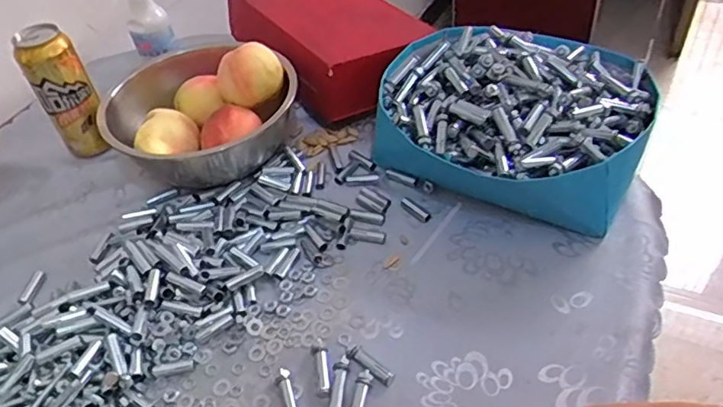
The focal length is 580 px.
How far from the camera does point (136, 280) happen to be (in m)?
0.569

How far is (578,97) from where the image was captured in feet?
2.006

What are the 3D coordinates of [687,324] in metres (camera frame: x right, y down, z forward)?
(0.766, 0.284, 1.360)

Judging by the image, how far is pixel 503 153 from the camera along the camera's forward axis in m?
0.579

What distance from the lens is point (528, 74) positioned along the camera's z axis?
0.632 metres

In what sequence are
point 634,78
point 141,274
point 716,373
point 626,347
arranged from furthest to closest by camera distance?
point 716,373 > point 634,78 > point 141,274 > point 626,347

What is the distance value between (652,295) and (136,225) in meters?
0.544

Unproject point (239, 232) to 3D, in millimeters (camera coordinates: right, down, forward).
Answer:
(-135, 33, 642)

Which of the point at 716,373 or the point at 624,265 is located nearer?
the point at 624,265

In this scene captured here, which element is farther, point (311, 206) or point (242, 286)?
point (311, 206)

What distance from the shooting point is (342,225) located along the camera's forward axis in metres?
0.634

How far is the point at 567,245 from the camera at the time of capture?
1.981 feet

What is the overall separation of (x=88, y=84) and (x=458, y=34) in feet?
1.543

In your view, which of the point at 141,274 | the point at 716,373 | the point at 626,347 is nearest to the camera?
the point at 626,347

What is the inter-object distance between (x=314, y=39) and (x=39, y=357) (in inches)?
18.94

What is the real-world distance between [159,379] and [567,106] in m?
0.486

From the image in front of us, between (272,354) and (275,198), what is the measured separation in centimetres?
20.2

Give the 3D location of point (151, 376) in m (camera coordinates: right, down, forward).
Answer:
(-0.193, 0.159, 0.533)

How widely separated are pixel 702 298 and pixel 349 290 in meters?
1.272

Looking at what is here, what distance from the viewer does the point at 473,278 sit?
58.4cm

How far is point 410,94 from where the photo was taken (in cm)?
65.3

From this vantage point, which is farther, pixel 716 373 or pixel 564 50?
pixel 716 373

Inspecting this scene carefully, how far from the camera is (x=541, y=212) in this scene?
1.967 feet
